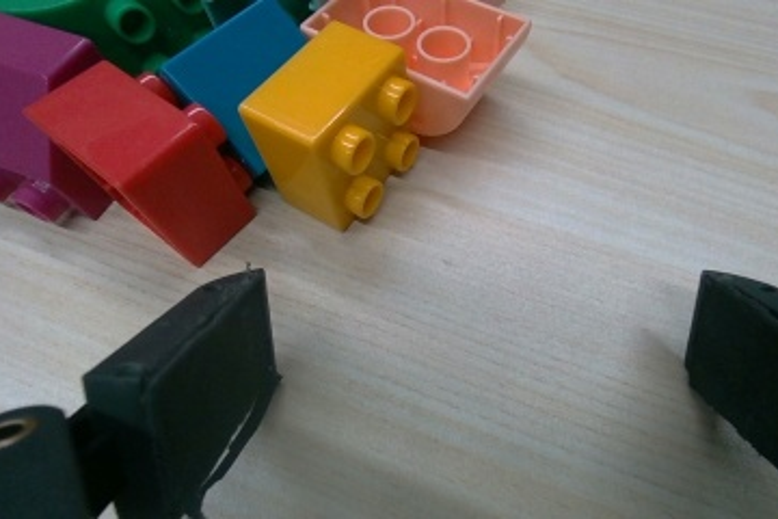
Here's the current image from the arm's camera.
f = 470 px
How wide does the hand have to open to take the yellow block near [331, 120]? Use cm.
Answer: It's about 4.0cm across.
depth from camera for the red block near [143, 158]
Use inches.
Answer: Maybe 3.4in.
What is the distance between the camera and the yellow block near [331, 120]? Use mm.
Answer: Close to 89mm.
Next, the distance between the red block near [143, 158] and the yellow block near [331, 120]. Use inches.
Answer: Straight line: 1.4in.
